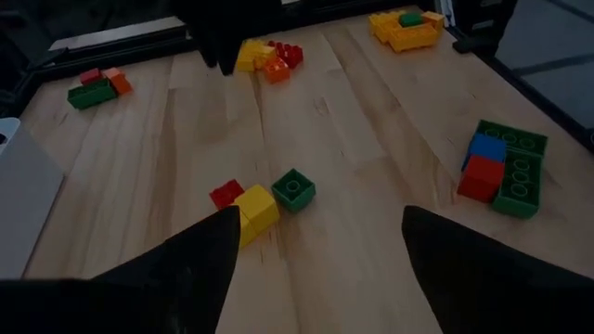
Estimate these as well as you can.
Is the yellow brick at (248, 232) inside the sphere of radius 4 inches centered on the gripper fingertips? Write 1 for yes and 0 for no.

0

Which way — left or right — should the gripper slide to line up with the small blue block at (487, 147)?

right

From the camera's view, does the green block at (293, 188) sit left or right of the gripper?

left

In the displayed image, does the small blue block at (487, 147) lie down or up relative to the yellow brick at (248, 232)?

up

